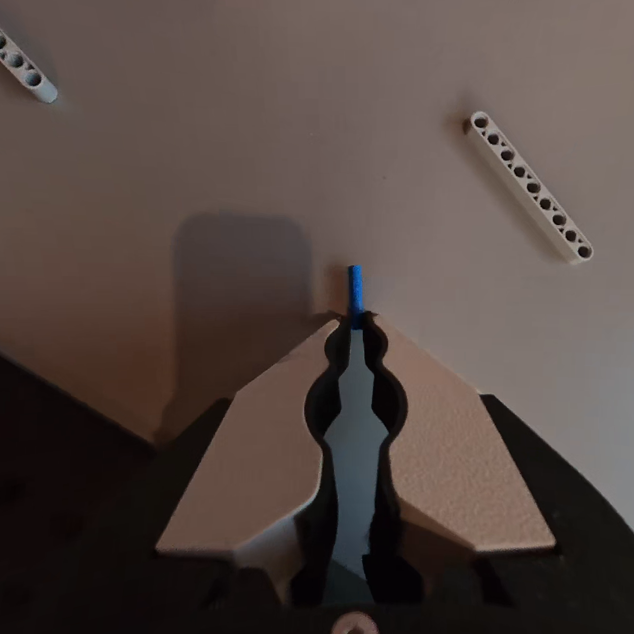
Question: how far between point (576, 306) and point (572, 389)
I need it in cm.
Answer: 3.4 cm

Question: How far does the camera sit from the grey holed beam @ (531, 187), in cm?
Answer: 16.0 cm

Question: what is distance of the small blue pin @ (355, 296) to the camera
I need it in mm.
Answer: 152 mm

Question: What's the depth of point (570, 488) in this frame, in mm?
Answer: 66 mm

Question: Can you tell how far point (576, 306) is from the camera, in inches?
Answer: 6.2 in

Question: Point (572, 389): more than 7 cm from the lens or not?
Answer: yes

